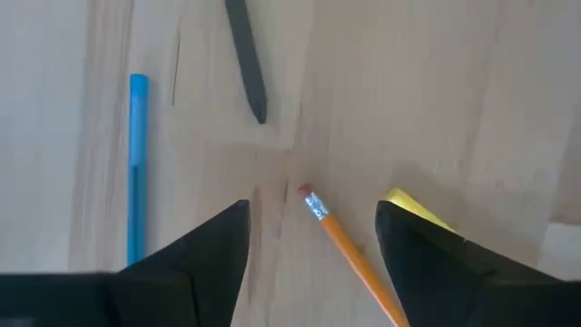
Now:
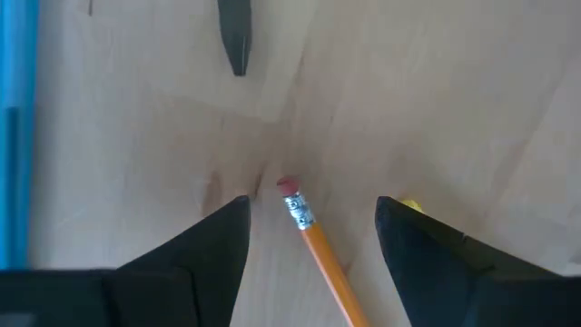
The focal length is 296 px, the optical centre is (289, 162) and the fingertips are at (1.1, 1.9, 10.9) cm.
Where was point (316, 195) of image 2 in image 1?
[327, 194]
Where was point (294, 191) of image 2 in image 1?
[309, 192]
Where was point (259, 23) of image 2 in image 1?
[270, 90]
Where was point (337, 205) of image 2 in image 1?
[346, 200]
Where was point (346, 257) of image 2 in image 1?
[360, 240]
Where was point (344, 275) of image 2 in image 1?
[361, 255]
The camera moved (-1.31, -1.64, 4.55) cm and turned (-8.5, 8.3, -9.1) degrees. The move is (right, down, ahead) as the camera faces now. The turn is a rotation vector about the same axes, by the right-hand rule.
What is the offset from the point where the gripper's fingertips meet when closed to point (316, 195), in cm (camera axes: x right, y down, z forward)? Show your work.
In image 1: (327, 194)
Lens distortion: small
With the camera's turn undone = (327, 194) rotated by (8.5, -8.3, 9.1) degrees = (282, 152)
Disparity in y = 152 - 195 = -43 px
Pixels from centre = 152 - 162 = -10 px
Depth = (focal length * move down - pixels from centre * move ahead) / disparity = (296 * (-1.64) - (-10) * 4.55) / (-43) = (-485.44 - (-45.5)) / (-43) = -439.94 / (-43) = 10.2 cm
Right of the camera = (x - centre x) * depth / focal length = (316 - 289) * 10.2 / 296 = 0.9 cm
Down from the camera = (y - centre y) * depth / focal length = (195 - 162) * 10.2 / 296 = 1.1 cm
Offset = (right, down, depth) - fingertips = (0.9, 1.1, 10.2) - (1.1, 1.9, 10.9) = (-0.2, -0.8, -0.7) cm
Between the fingers? yes
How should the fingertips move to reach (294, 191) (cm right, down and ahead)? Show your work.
In image 1: (309, 192)
Lens distortion: small
With the camera's turn undone = (309, 192) rotated by (8.5, -8.3, 9.1) degrees = (265, 147)
Disparity in y = 147 - 191 = -44 px
Pixels from centre = 147 - 162 = -15 px
Depth = (focal length * move down - pixels from centre * move ahead) / disparity = (296 * (-1.64) - (-15) * 4.55) / (-44) = (-485.44 - (-68.25)) / (-44) = -417.19 / (-44) = 9.5 cm
Right of the camera = (x - centre x) * depth / focal length = (294 - 289) * 9.5 / 296 = 0.2 cm
Down from the camera = (y - centre y) * depth / focal length = (191 - 162) * 9.5 / 296 = 0.9 cm
Offset = (right, down, depth) - fingertips = (0.2, 0.9, 9.5) - (1.1, 1.9, 10.9) = (-0.9, -1.0, -1.4) cm
Between the fingers? maybe
